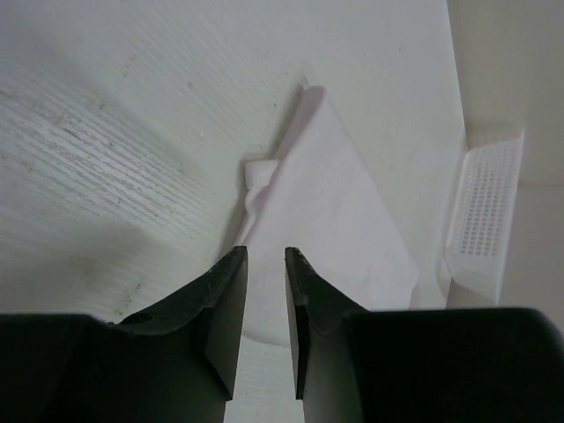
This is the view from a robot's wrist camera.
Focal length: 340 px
**Which is the more distant of the spot at pixel (357, 259) and the spot at pixel (152, 271)?**
the spot at pixel (357, 259)

**Estimate the real-world distance between the spot at pixel (69, 175) and the spot at pixel (152, 271). Report lengths in centimeters.**
approximately 5.7 centimetres

**Is distance camera to the spot at pixel (67, 85) smaller than 7 centimetres?**
no

**Hey, which is nearer the camera, the spot at pixel (142, 144) or the spot at pixel (490, 73)?**
the spot at pixel (142, 144)

**the depth at the spot at pixel (158, 154), in centimeters?**
approximately 15.6 centimetres

**Depth to the spot at pixel (69, 175), please. Report lengths in centimeters.**
approximately 12.7 centimetres

